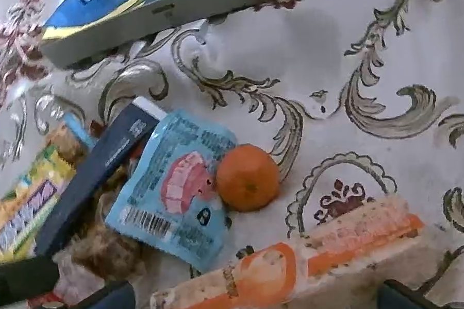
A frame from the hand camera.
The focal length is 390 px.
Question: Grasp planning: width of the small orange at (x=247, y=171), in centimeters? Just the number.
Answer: 3.6

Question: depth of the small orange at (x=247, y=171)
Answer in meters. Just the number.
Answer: 0.215

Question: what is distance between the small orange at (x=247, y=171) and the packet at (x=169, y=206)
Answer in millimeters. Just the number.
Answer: 47

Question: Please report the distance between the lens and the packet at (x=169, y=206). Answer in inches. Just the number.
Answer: 8.2

